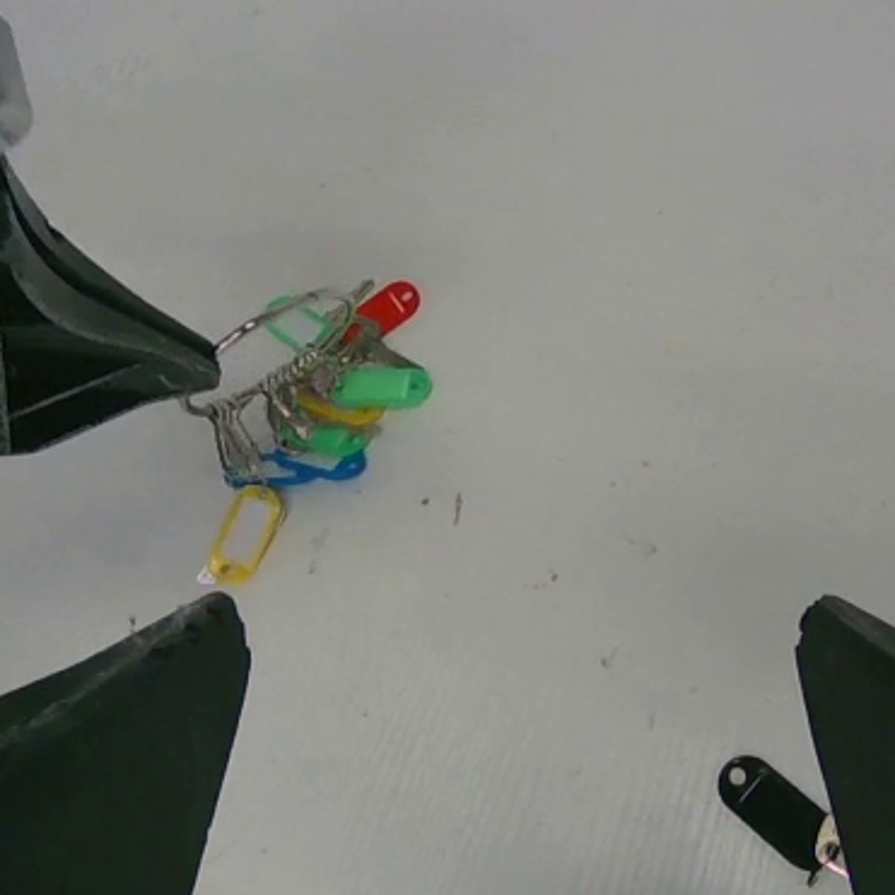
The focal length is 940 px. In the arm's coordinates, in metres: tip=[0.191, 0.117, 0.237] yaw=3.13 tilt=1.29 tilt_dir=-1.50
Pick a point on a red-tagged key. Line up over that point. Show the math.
Red-tagged key: at (396, 302)
Going straight down, the gripper lands at: (688, 778)
Error right in the picture ≈ -0.132 m
Error up in the picture ≈ 0.232 m
Picture right, in the arm's axes = (cos(yaw), sin(yaw)) = (cos(3.13), sin(3.13)) = (-1.000, 0.012)
Picture up, in the arm's axes = (-sin(yaw), cos(yaw)) = (-0.012, -1.000)
Move = error right · picture right + error up · picture up = -0.132 · (-1.000, 0.012) + 0.232 · (-0.012, -1.000) = (0.129, -0.234) m
Target = tip + move = (0.191, 0.117) + (0.129, -0.234) = (0.320, -0.117) m
Distance to move = √(0.129² + (-0.234)²) = 0.267 m
Lined up before the move (within 0.02 m)? 0.267 ≥ 0.02, so no
